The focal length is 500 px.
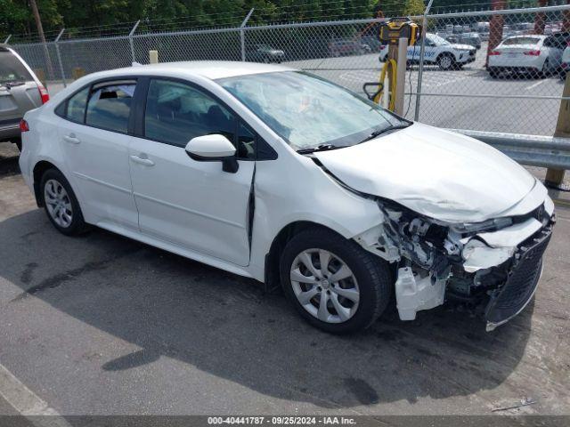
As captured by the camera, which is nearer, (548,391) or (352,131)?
(548,391)

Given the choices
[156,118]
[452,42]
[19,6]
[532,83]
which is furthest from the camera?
[19,6]

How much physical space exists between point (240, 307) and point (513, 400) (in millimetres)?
1834

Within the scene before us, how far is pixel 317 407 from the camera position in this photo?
2619 mm

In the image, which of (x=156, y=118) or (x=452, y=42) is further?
(x=452, y=42)

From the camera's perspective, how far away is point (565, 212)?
5145mm

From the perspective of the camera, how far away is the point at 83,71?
37.6 ft

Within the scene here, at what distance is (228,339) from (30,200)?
413cm

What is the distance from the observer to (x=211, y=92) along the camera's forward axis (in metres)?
3.52

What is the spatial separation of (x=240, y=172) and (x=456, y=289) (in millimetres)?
1546

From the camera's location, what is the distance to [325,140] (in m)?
3.36

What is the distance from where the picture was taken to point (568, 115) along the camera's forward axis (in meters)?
5.63

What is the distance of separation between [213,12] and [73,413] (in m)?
28.2

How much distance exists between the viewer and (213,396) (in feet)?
8.95

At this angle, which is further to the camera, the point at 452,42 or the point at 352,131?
the point at 452,42

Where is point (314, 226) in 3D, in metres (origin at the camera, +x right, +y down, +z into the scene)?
(0.18, 0.08, 3.07)

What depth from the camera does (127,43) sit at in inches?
529

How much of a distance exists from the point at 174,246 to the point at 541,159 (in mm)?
4109

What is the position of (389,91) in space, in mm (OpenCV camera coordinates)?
(1456, -1703, 6906)

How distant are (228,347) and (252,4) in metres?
28.1

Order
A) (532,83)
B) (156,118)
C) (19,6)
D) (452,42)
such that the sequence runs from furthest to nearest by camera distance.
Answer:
(19,6), (532,83), (452,42), (156,118)

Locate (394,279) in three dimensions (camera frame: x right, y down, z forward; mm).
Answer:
(673, 406, 3039)

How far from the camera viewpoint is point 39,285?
13.1ft
